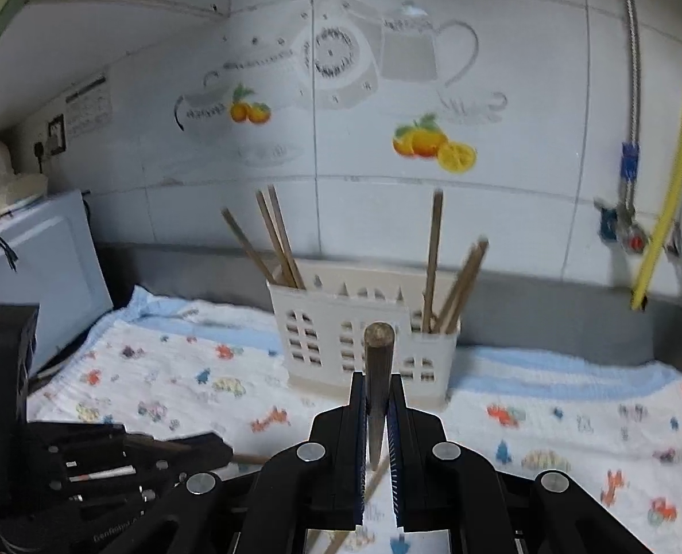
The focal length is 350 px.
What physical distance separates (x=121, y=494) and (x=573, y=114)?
50.5 cm

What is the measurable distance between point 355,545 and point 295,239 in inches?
15.36

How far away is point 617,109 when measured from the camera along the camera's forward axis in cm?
28.4

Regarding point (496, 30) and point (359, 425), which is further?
point (496, 30)

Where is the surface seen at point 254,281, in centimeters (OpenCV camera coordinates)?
(-13.0, 0.7, 51.7)

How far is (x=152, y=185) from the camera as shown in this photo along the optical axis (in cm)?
53.7

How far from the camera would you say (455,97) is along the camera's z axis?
35.2 centimetres

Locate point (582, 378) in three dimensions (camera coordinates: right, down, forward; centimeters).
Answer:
(32.3, 13.5, 37.9)

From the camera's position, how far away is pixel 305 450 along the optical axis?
3.14 inches

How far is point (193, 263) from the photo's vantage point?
54.2 centimetres

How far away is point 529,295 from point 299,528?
0.42m

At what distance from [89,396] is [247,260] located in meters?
0.32

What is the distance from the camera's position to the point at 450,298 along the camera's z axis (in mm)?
271

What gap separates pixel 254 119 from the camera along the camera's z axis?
435mm

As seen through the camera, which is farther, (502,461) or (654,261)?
(654,261)

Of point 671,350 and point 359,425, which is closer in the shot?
point 359,425

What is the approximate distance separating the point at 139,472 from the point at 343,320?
234 mm

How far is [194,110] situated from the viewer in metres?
0.45

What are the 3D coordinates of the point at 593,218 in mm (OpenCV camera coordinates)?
(311, -78, 353)

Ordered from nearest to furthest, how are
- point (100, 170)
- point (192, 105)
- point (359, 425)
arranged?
point (359, 425)
point (192, 105)
point (100, 170)

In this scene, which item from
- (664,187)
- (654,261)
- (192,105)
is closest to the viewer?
(664,187)

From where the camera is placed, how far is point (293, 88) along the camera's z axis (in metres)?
0.40

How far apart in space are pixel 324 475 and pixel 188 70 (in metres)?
0.55
